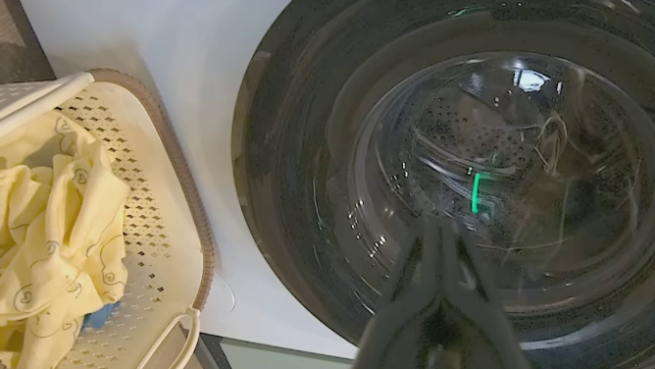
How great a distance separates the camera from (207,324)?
0.725 m

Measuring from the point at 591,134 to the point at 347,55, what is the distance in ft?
0.701

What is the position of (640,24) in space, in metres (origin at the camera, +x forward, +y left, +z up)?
(0.279, -0.206, 0.107)

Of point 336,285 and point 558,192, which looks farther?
point 336,285

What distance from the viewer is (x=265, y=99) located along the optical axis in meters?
0.406

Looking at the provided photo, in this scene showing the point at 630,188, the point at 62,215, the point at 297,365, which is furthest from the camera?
the point at 297,365

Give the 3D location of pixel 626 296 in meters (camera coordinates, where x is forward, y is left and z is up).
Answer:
(0.414, -0.280, -0.110)

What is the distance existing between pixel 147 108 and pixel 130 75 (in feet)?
0.118

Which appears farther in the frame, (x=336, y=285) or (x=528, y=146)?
(x=336, y=285)

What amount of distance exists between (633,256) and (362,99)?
0.950 ft

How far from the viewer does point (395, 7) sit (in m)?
0.331

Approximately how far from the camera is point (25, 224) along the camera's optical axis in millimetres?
467

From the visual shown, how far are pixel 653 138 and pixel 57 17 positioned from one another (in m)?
0.538

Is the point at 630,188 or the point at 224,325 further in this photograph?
the point at 224,325

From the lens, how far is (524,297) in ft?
1.595

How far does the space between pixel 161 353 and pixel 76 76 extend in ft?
0.939

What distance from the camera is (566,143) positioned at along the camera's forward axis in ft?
1.268

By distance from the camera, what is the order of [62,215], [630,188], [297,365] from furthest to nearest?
[297,365], [62,215], [630,188]

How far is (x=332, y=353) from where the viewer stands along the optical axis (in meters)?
0.661

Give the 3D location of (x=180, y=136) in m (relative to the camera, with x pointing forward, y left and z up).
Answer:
(0.519, 0.141, 0.048)

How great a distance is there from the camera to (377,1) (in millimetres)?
331

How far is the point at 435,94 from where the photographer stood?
1.304ft

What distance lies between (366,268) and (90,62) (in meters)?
0.330
